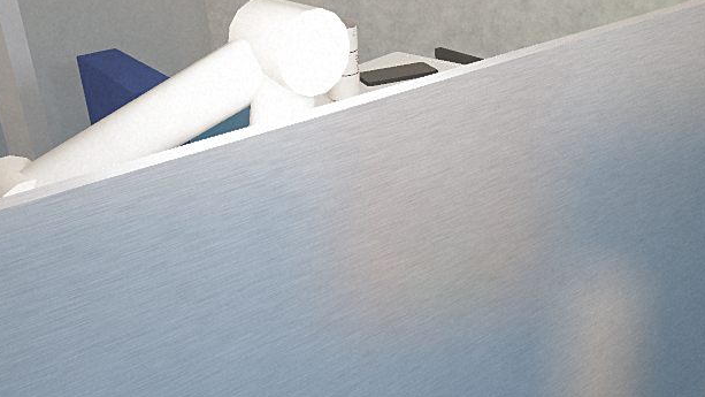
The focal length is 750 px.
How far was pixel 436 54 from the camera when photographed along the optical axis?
2043 mm

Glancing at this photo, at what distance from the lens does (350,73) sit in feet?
4.141

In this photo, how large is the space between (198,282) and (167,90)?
29.0 cm

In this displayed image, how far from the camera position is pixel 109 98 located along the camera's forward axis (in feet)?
8.408

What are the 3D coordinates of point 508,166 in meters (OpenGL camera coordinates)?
(0.171, 0.036, -0.820)

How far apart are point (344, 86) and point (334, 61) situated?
0.461m

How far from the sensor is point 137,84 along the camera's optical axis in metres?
2.400

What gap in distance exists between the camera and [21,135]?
2461mm

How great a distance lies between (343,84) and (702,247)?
2.061 feet

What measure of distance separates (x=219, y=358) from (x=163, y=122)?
29.6 centimetres

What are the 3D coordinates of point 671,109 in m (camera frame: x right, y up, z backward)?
(0.417, 0.116, -0.975)

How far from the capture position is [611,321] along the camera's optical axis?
1.068 meters

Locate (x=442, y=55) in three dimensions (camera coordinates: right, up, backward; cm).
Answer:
(24.3, 38.8, -202.5)

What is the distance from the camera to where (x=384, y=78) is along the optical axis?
1.370 metres

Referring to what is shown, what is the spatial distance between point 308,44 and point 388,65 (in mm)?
710

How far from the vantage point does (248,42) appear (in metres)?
0.804

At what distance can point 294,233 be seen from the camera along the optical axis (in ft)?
2.215
